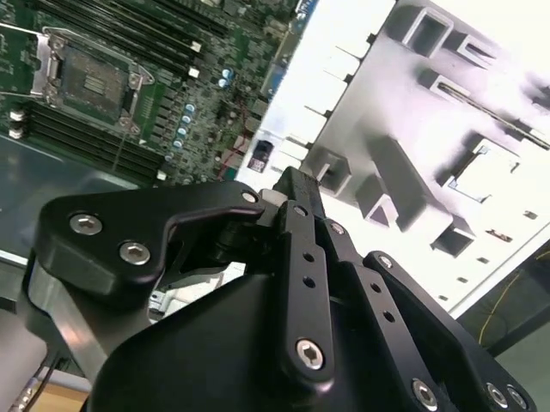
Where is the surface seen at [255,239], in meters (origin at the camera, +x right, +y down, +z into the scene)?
(-0.006, 0.011, 0.110)

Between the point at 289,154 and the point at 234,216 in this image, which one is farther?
the point at 289,154

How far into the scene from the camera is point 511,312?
164.9cm

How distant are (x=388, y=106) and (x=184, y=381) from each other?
1.101ft

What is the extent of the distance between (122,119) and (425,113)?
0.998 feet

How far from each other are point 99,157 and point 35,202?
0.270 feet

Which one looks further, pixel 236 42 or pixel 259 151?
pixel 236 42

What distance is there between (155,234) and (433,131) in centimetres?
34.3

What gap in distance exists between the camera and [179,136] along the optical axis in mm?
350

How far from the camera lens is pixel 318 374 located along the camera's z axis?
0.059 m

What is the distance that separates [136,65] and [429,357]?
327mm

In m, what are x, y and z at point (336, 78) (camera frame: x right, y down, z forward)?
(0.061, -0.123, 0.331)

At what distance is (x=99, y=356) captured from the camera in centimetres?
6.1

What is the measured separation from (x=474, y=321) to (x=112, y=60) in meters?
1.930

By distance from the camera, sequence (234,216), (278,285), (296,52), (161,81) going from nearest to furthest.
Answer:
(278,285) → (234,216) → (296,52) → (161,81)

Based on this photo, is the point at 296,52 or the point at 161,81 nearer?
the point at 296,52

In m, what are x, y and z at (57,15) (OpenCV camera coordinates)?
(-0.189, -0.165, 0.293)

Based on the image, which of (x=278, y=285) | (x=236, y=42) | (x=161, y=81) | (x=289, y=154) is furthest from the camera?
(x=289, y=154)

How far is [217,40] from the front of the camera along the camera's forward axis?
0.985 feet

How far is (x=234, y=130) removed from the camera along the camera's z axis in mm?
344

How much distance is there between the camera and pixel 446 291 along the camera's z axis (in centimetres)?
47.5

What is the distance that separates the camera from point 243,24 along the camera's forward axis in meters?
0.294

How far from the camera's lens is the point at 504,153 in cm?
34.6
